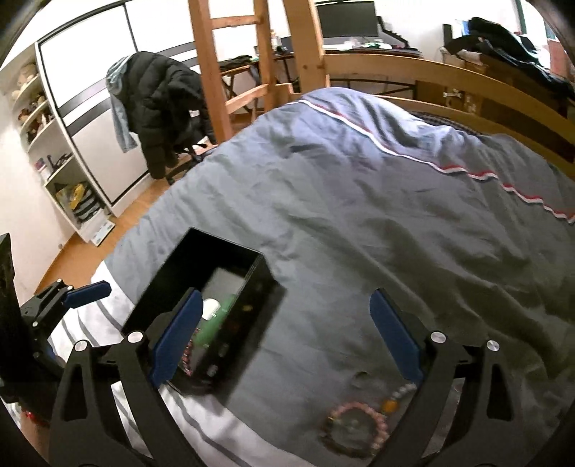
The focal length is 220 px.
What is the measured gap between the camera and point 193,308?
0.10 m

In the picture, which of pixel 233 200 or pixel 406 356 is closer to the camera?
pixel 406 356

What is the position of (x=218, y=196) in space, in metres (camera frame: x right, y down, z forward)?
(-0.114, -0.058, 0.348)

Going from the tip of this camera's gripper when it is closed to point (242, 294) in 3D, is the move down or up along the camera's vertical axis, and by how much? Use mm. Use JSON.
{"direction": "down", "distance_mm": 28}

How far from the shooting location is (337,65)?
55.5 centimetres

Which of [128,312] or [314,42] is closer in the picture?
[128,312]

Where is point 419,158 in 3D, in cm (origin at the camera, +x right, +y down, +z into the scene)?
(26.4, -14.6, 37.1)

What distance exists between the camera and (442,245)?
0.23 m

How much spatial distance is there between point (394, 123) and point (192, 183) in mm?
430

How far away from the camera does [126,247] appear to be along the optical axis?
301mm

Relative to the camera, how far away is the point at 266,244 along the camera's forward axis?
11.98 inches

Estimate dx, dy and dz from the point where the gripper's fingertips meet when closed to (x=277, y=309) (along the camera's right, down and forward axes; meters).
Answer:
(-0.014, 0.056, 0.122)

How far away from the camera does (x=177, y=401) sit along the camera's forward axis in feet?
0.60

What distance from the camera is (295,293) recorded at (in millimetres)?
261

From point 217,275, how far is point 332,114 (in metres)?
0.38

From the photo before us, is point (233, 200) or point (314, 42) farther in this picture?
point (314, 42)

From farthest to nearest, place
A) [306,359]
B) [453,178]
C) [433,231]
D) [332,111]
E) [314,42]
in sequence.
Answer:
[314,42], [332,111], [453,178], [433,231], [306,359]

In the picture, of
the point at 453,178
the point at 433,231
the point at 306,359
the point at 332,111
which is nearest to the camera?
the point at 306,359

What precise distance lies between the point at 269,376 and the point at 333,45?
70.77 inches

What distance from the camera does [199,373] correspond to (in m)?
0.17

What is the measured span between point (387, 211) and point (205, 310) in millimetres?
288

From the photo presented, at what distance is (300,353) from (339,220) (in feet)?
0.57

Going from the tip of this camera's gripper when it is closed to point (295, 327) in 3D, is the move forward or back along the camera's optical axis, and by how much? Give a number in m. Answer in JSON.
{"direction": "forward", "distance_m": 0.104}

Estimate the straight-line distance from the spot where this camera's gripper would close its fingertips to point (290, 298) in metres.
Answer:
0.14

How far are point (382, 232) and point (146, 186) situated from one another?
84.04 inches

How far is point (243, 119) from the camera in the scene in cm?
225.7

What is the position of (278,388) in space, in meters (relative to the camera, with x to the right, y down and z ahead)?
(-0.010, 0.164, 0.189)
